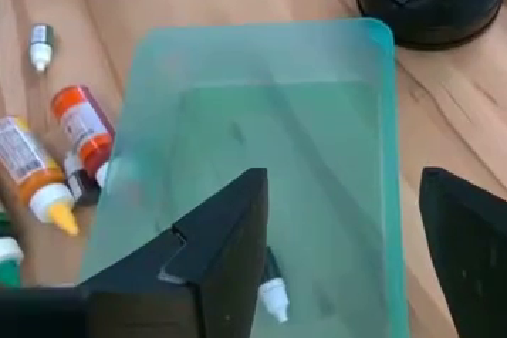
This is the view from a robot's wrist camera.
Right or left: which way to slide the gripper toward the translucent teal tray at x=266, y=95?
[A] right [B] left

B

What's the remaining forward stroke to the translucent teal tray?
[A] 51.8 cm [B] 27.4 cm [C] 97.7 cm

B

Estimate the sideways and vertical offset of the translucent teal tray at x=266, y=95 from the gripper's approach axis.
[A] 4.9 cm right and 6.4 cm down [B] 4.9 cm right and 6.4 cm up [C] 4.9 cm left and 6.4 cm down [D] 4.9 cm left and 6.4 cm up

C

